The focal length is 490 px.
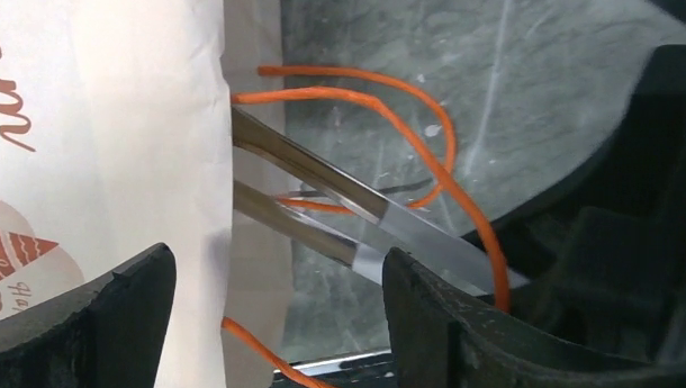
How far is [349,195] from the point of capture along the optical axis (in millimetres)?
205

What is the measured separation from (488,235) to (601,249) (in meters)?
0.088

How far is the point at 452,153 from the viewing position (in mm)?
271

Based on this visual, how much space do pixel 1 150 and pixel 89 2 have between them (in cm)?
6.4

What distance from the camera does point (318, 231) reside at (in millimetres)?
195

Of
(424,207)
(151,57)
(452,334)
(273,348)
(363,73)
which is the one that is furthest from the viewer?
(273,348)

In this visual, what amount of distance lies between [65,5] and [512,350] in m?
0.156

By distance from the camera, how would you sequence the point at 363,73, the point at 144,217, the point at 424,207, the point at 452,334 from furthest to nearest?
1. the point at 424,207
2. the point at 363,73
3. the point at 144,217
4. the point at 452,334

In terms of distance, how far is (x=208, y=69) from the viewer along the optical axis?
0.149m

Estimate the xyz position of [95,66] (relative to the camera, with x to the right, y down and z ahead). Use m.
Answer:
(-0.081, -0.042, 0.151)

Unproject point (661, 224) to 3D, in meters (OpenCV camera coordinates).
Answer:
(0.057, 0.005, 0.092)

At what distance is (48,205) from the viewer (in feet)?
0.557

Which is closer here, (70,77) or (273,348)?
(70,77)

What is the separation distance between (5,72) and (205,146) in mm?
73

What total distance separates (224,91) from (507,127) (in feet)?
0.566

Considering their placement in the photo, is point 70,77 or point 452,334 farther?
point 70,77

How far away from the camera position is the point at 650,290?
85 mm

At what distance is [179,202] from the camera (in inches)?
6.42

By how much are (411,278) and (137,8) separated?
4.47 inches

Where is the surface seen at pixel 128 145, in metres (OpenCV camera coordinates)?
(-0.074, -0.017, 0.160)

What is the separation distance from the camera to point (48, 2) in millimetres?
144

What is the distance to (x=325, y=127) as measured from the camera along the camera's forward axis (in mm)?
271

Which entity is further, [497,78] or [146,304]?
[497,78]
